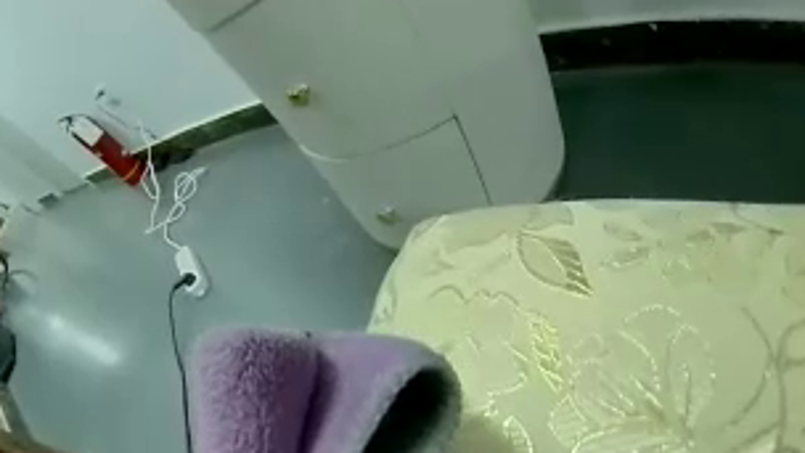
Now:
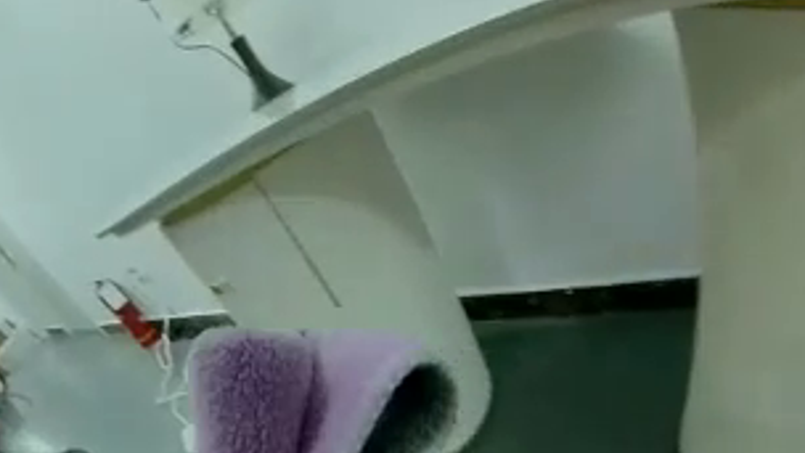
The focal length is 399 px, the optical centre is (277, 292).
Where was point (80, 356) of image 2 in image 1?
[76, 219]
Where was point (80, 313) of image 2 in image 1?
[66, 171]
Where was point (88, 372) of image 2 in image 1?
[87, 234]
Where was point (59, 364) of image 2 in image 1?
[56, 231]
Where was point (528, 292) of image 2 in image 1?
[601, 31]
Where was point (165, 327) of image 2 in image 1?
[150, 156]
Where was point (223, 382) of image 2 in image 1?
moved
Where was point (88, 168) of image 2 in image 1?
out of view
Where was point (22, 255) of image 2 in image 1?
out of view
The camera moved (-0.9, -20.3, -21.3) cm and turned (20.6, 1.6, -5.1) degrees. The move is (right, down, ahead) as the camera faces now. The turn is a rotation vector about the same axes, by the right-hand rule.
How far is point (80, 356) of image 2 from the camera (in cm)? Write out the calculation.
Match in image 1: (76, 219)
Lens distortion: too large to triangulate
Estimated depth ≈ 286.8 cm
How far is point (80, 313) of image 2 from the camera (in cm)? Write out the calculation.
Match in image 1: (66, 171)
Lens distortion: too large to triangulate
Estimated depth ≈ 310.1 cm
